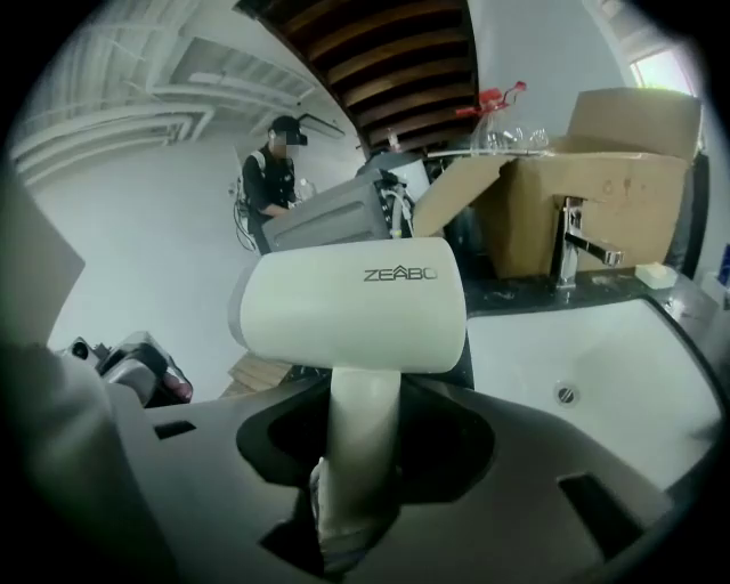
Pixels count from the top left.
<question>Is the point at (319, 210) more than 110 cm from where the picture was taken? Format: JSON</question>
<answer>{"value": false}</answer>
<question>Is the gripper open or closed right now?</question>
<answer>closed around a handle</answer>
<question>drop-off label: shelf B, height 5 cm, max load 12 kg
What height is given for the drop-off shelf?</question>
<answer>5 cm</answer>
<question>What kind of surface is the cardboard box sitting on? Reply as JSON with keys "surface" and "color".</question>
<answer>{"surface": "countertop", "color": "black"}</answer>
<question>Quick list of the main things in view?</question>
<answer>hair dryer, sink, faucet, cardboard box, grey bin, person in cap</answer>
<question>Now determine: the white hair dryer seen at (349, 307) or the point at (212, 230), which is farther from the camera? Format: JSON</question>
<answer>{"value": "point at (212, 230)"}</answer>
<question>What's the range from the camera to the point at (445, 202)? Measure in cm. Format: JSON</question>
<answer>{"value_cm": 35.5}</answer>
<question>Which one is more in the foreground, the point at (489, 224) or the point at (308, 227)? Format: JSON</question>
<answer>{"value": "point at (489, 224)"}</answer>
